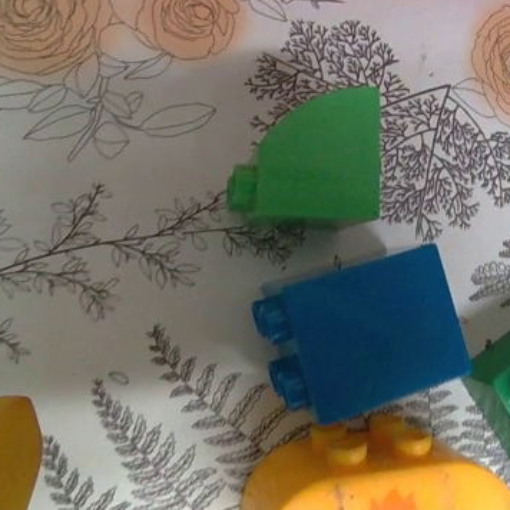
Prompt: Is a finger opening of 8 cm too small for the blue lego at (366,335)?
Response: No.

Prompt: Give the horizontal direction the blue lego at (366,335) has to move in to be centred in the image.
Response: Left.

